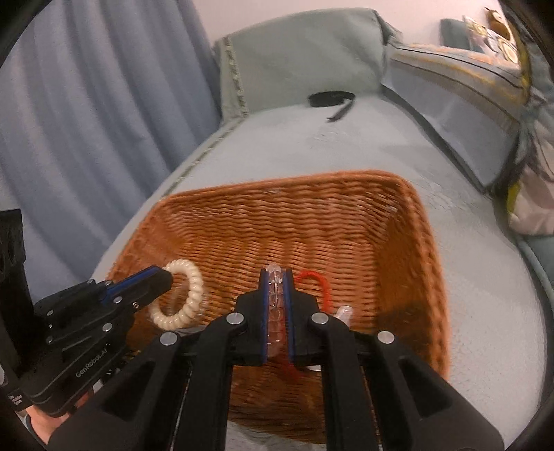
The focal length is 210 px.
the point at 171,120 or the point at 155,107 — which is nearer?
the point at 155,107

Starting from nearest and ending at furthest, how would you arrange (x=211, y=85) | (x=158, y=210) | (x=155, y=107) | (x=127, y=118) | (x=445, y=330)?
(x=445, y=330) → (x=158, y=210) → (x=127, y=118) → (x=155, y=107) → (x=211, y=85)

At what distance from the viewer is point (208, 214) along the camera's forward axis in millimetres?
243

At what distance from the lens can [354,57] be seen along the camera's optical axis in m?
0.628

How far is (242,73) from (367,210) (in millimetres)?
935

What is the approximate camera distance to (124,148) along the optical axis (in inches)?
20.32

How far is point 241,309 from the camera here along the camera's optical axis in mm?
86

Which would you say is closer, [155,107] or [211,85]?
[155,107]

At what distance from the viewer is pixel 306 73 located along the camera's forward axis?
0.723 metres

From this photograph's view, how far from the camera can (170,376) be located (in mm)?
48

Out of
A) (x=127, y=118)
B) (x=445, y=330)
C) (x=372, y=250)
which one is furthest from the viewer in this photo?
(x=127, y=118)

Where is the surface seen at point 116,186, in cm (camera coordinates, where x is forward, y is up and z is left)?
(48.4, 11.4, 46.4)

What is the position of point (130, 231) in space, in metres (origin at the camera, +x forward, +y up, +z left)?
(0.388, -0.013, 0.320)

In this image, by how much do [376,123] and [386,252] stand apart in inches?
16.59

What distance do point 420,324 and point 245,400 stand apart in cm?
11.4

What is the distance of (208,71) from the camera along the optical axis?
2.762ft

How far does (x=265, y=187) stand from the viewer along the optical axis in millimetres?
204

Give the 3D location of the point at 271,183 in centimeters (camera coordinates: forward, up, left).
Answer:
(20.1, 4.0, 0.6)

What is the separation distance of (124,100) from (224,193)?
1.929 feet

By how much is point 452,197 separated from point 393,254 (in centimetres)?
17.5

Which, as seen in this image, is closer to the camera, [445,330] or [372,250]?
[445,330]

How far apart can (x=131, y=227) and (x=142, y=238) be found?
0.815ft

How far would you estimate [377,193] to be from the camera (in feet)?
0.552
